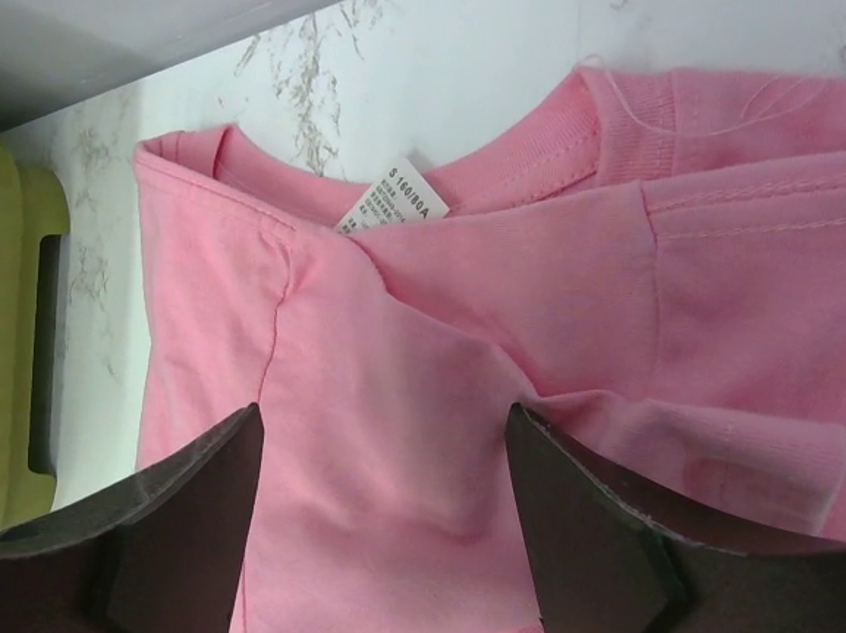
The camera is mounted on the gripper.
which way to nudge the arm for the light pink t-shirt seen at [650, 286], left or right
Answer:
That's right.
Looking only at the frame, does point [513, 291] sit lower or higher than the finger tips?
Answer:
In the frame, point [513, 291] appears higher than the finger tips.
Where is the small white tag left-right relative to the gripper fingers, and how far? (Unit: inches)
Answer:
Estimate: 0.2 inches right.
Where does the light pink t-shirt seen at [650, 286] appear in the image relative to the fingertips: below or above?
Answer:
In the image, the light pink t-shirt seen at [650, 286] is above the fingertips.
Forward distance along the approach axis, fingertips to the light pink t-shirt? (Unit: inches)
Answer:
About 0.7 inches, forward only.
